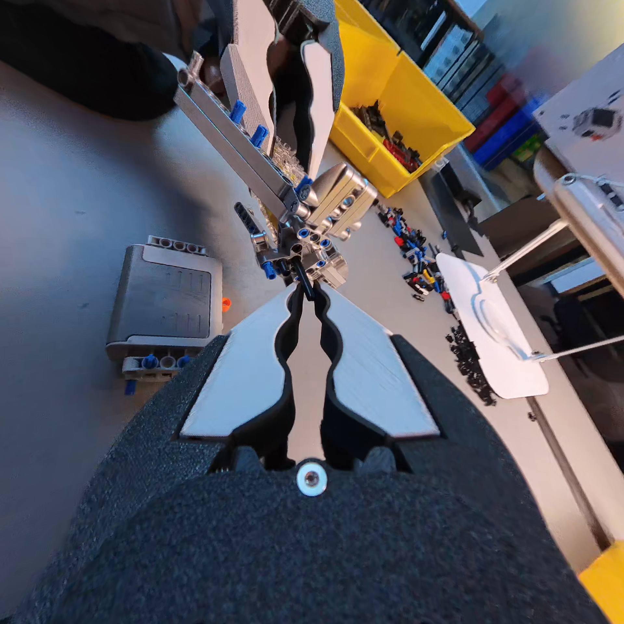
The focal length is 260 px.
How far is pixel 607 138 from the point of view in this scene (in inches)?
10.37

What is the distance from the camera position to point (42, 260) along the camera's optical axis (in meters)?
0.157

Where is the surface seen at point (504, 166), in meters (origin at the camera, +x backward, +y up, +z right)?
(-4.949, 2.749, 3.640)

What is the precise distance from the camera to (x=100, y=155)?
207mm

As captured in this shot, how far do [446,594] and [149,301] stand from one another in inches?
6.32

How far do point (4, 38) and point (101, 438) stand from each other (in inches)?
11.84

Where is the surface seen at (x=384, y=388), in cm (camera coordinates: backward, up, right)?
(-7.6, -2.2, 2.1)

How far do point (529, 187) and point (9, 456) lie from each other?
6882 millimetres

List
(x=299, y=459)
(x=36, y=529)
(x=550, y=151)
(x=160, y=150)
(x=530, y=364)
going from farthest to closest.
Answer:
(x=530, y=364) → (x=550, y=151) → (x=160, y=150) → (x=299, y=459) → (x=36, y=529)

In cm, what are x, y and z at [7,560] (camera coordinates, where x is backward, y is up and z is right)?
(-10.4, -9.9, -12.1)

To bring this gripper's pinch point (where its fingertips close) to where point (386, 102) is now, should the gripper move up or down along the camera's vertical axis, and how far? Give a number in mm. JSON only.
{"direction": "up", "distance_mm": 436}

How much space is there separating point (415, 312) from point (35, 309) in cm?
33.1

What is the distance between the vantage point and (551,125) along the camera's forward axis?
0.292 m

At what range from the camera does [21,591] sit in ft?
0.337

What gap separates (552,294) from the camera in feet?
9.959

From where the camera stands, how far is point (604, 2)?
116.08 inches

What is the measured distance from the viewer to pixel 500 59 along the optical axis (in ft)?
12.381

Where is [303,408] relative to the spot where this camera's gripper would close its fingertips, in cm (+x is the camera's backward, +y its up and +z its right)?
(-4.2, -8.6, -0.6)

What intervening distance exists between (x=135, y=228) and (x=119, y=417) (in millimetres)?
133

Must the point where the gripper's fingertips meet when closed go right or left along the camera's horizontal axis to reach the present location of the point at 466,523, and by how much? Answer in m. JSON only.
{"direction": "right", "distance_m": 0.027}

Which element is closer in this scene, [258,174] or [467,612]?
[467,612]

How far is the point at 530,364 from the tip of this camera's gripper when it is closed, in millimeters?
423

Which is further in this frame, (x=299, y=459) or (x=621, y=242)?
(x=621, y=242)

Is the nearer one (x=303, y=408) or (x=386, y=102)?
(x=303, y=408)

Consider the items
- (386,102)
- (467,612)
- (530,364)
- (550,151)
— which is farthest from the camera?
(386,102)

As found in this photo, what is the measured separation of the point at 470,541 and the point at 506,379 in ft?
1.255

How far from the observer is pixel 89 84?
0.704ft
